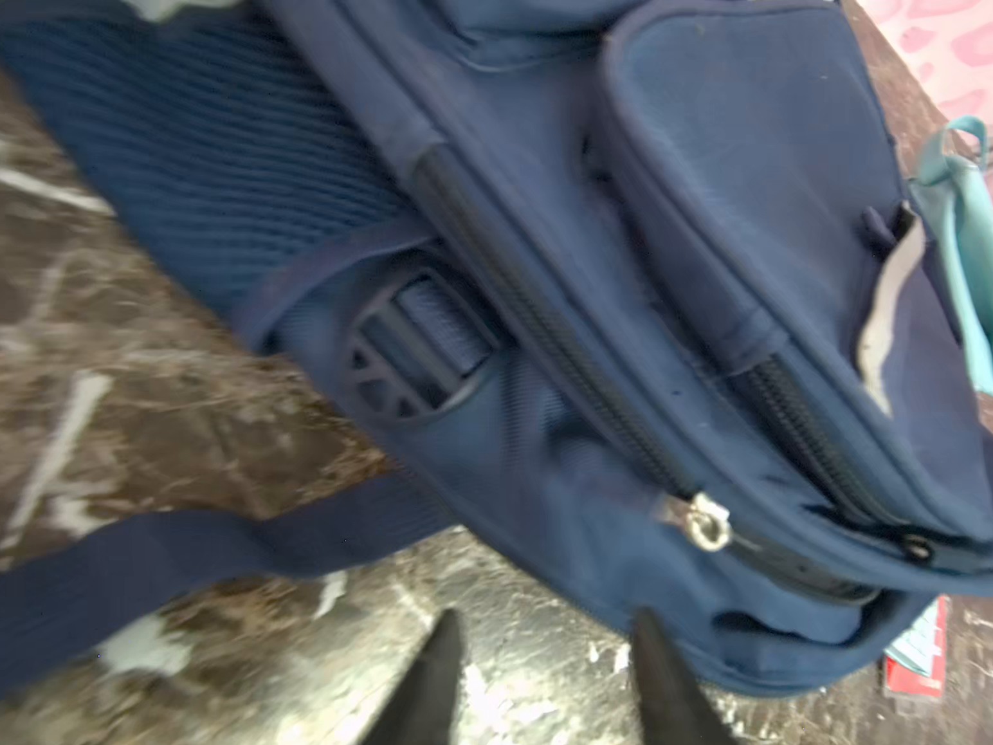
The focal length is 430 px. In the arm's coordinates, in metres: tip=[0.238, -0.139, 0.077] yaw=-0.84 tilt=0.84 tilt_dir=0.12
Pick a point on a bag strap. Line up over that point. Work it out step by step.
Bag strap: pixel (35, 615)
Where the gripper would land: (433, 574)
Gap right in the image: about -0.094 m
Gap up in the image: about 0.003 m
Image right, in the arm's axes = (cos(yaw), sin(yaw)) = (cos(-0.84), sin(-0.84)) = (0.667, -0.745)
Image up, in the arm's axes = (-sin(yaw), cos(yaw)) = (0.745, 0.667)
Move = gap right * image right + gap up * image up = -0.094 * (0.667, -0.745) + 0.003 * (0.745, 0.667) = (-0.060, 0.072) m
Goal = tip + move = (0.238, -0.139) + (-0.060, 0.072) = (0.178, -0.067) m
Distance to move = sqrt((-0.060)^2 + 0.072^2) = 0.094 m
Lined up to begin with (within 0.02 m)? 0.094 >= 0.02, so no
